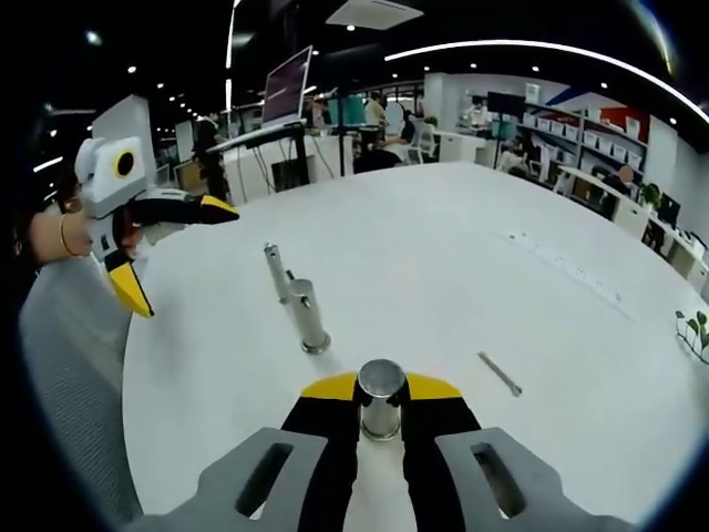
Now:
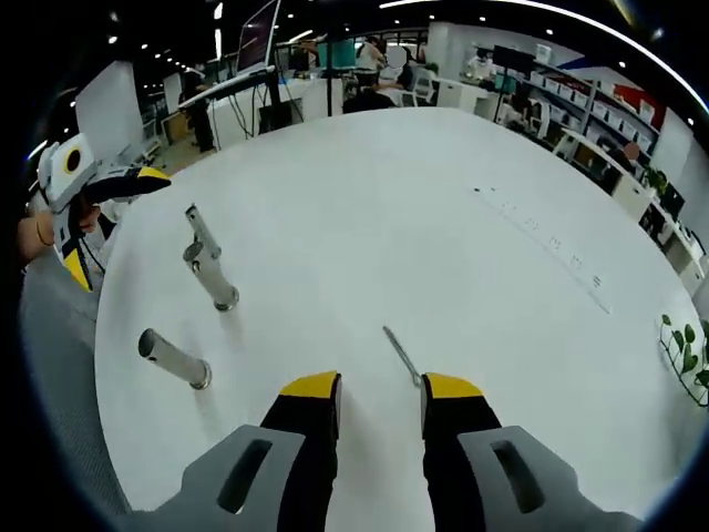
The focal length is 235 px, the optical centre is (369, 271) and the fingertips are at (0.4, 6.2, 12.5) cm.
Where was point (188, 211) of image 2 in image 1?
[268, 249]
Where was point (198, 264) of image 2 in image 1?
[307, 301]
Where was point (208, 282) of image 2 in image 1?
[308, 320]
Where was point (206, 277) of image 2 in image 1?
[308, 315]
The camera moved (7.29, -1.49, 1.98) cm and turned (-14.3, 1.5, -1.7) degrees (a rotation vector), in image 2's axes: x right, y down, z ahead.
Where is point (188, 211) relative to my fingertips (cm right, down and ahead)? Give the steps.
In image 1: (268, 249)
Lens distortion: too large to triangulate
Depth by eye ≈ 16.8 cm
Right of the camera ≈ -17.0 cm
Down from the camera ≈ -5.7 cm
From the fingertips = (right, down, depth) − fingertips = (-17.0, -5.7, 16.8) − (0.4, 6.2, 12.5) = (-17.4, -11.9, 4.3) cm
Between the fingers? no
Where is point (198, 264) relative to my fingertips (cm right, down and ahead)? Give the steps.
In image 1: (307, 301)
Lens distortion: too large to triangulate
Depth by eye ≈ 13.2 cm
Right of the camera ≈ -11.8 cm
Down from the camera ≈ -0.5 cm
From the fingertips = (right, down, depth) − fingertips = (-11.8, -0.5, 13.2) − (0.4, 6.2, 12.5) = (-12.2, -6.7, 0.7) cm
Between the fingers? no
